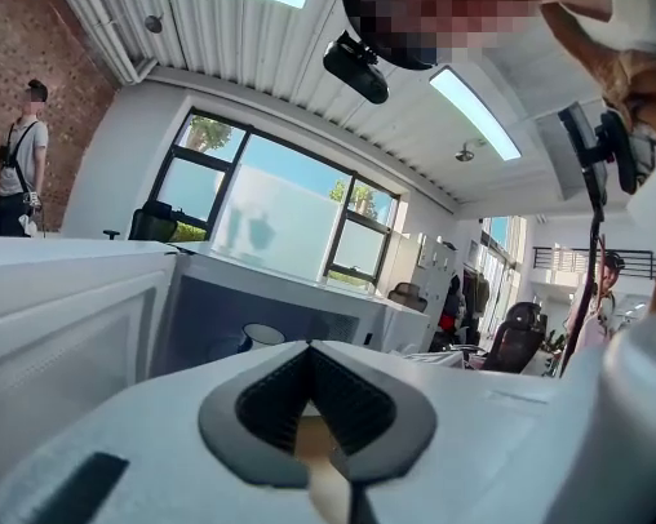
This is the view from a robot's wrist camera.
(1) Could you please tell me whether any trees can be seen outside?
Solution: Yes, they can.
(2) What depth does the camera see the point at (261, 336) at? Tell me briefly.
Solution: Around 0.30 m.
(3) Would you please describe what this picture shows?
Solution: A tilted, wide-angle view from behind a gripper's dark jaws shows a bright office with white surfaces, large windows, a corrugated ceiling and a few people around.
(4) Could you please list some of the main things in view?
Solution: Gripper jaws, people, windows, office chairs, ceiling lights
